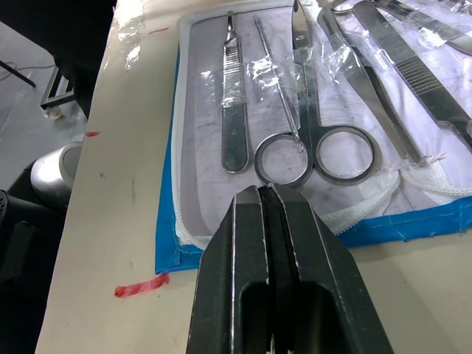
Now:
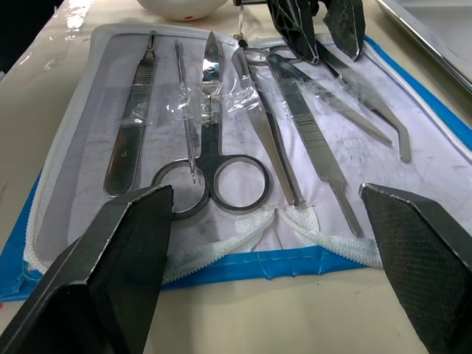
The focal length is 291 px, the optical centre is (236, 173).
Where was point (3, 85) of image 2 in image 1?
[97, 92]
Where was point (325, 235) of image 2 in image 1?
[460, 189]
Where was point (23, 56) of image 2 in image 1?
[104, 61]
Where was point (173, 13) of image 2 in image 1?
out of view
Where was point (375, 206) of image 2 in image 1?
out of view
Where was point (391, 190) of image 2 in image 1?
out of view
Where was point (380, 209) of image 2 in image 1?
out of view
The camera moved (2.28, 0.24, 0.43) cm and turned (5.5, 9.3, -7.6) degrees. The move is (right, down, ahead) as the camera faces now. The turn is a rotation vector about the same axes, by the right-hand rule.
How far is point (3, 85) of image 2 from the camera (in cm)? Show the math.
Same point in image 1: (97, 92)
Lens distortion: small
Without the rotation = (97, 92) rotated by (-5.5, -9.3, 7.6) degrees = (50, 93)
Parallax in x = 50 - 3 = 47 px
Pixels from centre = 50 - 236 = -186 px
Depth = (focal length × move right - pixels from centre × move ahead) / parallax = (291 × 2.28 - (-186) × 0.43) / 47 = (663.48 - (-79.98)) / 47 = 743.46 / 47 = 15.8 cm
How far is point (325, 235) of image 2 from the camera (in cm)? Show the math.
Same point in image 1: (460, 189)
Lens distortion: small
Without the rotation = (460, 189) rotated by (-5.5, -9.3, 7.6) degrees = (390, 238)
Parallax in x = 390 - 325 = 65 px
Pixels from centre = 390 - 236 = 154 px
Depth = (focal length × move right - pixels from centre × move ahead) / parallax = (291 × 2.28 - 154 × 0.43) / 65 = (663.48 - 66.22) / 65 = 597.26 / 65 = 9.2 cm
